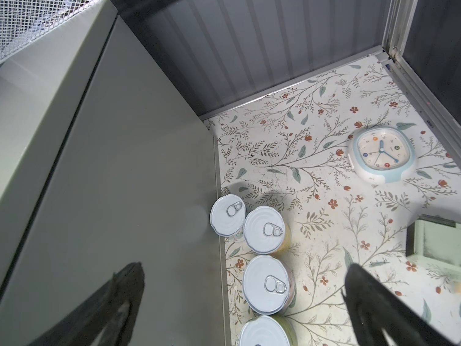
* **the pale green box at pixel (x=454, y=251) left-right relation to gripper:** right
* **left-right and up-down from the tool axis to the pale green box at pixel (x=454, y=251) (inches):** 11 to the right and 5 down
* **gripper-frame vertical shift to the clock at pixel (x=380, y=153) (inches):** 3 down
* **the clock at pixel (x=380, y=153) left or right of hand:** right
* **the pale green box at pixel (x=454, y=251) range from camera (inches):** 10
